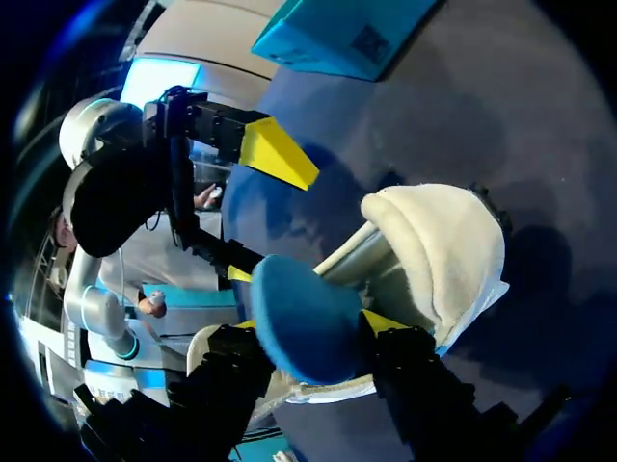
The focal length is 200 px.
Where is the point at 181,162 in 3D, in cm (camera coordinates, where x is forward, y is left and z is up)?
(10.9, 9.7, 5.2)

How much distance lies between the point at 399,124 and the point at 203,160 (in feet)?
7.18

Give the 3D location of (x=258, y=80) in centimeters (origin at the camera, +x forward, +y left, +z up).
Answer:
(127.8, 53.4, 132.3)

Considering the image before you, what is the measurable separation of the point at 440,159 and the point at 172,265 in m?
0.91

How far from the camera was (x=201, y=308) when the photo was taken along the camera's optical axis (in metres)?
2.03

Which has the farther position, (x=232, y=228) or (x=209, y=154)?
(x=209, y=154)

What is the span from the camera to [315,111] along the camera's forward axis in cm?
30.3

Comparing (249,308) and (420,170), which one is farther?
(249,308)

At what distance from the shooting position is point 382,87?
193mm

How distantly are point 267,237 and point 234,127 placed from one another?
1.113 feet

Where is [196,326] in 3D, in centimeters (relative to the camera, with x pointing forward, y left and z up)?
(187.8, 147.6, -105.9)

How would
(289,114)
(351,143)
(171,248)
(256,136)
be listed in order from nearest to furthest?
1. (256,136)
2. (351,143)
3. (289,114)
4. (171,248)

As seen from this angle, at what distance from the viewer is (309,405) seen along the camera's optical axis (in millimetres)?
250

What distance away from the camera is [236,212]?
623mm

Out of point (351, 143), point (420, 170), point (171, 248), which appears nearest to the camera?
point (420, 170)

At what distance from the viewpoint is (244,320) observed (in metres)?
0.49

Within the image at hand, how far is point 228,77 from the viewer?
1135 millimetres

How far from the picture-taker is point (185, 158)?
0.11 metres

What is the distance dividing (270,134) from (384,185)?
0.14 m

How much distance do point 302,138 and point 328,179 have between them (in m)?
0.13

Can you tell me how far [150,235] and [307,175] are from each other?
0.85 meters

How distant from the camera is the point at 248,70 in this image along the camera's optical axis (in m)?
1.17

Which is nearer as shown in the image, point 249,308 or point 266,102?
point 249,308
